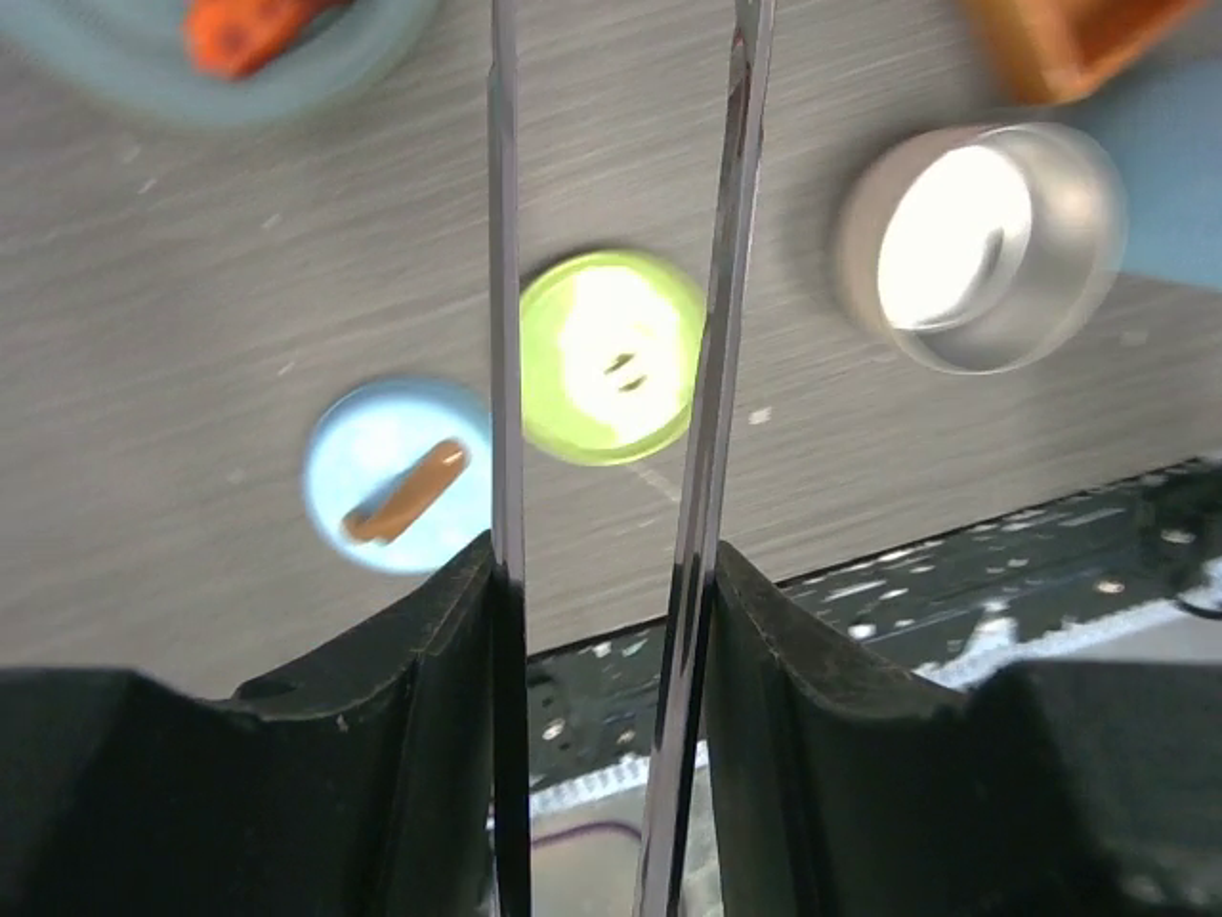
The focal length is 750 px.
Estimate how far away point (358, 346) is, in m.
0.389
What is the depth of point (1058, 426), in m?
0.466
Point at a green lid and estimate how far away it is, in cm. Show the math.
Position in the image: (613, 319)
Edge pixels: (612, 251), (612, 463)
Apparent span = 463 - 251 = 212 px
Real span ≈ 11.4 cm
Distance from the camera = focal length * real span / apparent span = 750 * 11.4 / 212 = 40.3 cm
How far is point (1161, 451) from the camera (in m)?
0.484
